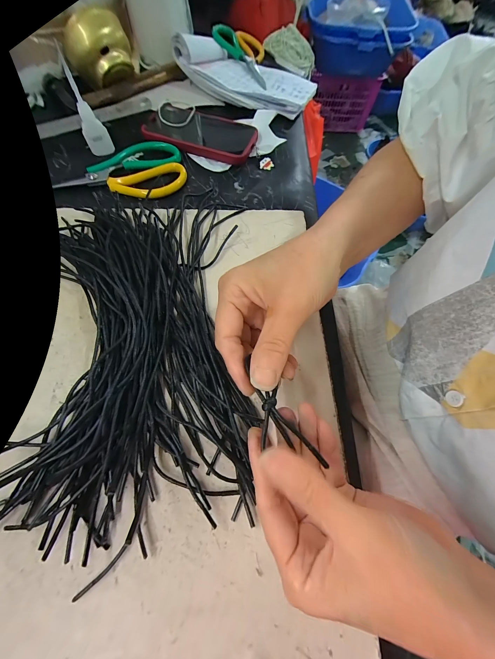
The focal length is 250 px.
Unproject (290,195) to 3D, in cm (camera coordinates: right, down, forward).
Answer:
(5.9, -18.4, 34.4)

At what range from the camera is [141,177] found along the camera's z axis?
34.7cm

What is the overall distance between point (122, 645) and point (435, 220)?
0.42 metres

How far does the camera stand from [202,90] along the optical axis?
423 mm

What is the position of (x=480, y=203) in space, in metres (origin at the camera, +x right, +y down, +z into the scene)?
(0.163, -0.088, 0.175)

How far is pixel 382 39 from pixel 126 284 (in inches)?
83.73

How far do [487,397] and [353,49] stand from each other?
200.3 centimetres

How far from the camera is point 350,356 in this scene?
0.33 metres

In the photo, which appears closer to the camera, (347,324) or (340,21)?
(347,324)

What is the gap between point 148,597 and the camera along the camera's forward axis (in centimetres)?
16.4

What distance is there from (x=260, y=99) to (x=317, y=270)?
0.43 metres

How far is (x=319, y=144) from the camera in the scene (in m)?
0.64

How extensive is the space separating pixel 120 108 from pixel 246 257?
0.34m

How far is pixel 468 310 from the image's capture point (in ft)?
0.62

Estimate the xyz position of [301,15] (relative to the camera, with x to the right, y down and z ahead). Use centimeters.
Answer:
(22.9, -133.5, 106.3)

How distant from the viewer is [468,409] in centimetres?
18.8

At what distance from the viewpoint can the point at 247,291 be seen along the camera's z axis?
165 mm

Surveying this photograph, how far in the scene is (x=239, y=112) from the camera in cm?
42.2

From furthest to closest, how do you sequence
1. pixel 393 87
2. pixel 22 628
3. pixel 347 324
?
pixel 393 87
pixel 347 324
pixel 22 628

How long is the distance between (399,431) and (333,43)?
190.1cm

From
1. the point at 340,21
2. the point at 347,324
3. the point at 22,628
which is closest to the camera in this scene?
the point at 22,628

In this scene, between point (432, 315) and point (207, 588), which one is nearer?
point (207, 588)

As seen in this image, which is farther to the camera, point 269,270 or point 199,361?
point 199,361
